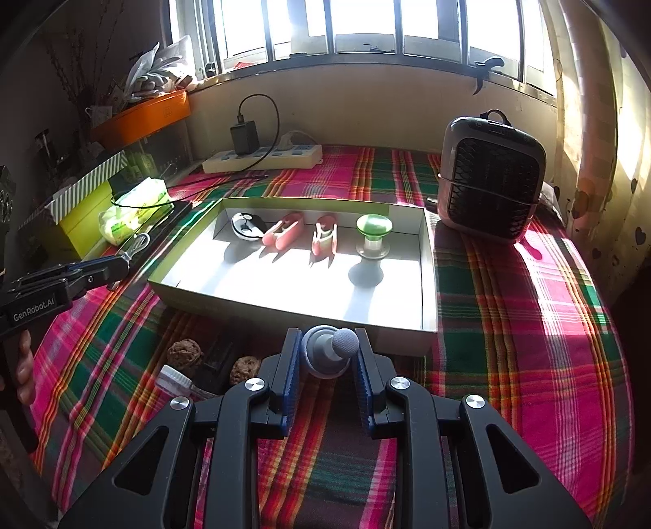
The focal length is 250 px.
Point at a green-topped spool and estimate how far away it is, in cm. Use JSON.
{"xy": [374, 226], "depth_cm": 22.4}
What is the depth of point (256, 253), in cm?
25.8
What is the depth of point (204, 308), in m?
0.189
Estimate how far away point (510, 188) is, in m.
0.190
